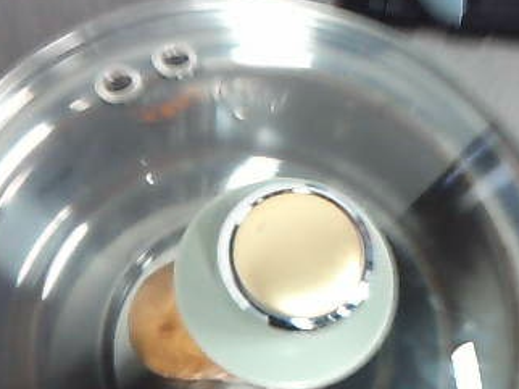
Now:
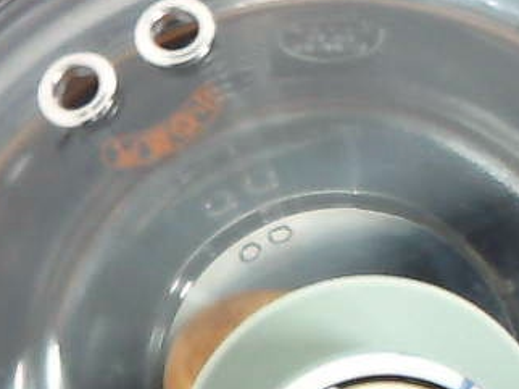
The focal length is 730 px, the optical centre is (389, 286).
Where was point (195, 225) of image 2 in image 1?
[155, 221]
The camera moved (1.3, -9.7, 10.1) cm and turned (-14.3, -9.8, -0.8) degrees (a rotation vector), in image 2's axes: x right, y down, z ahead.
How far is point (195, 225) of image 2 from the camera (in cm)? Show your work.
In image 1: (155, 221)
Lens distortion: small
Corrected for the turn = (155, 221) rotated by (14.3, 9.8, 0.8) degrees = (281, 33)
Parallax in y = 33 - 225 = -192 px
Pixels from centre = 33 - 286 = -253 px
Depth = (focal length * move down - pixels from centre * move ahead) / parallax = (730 * (-9.7) - (-253) * 10.1) / (-192) = (-7081 - (-2555.3)) / (-192) = -4525.7 / (-192) = 23.6 cm
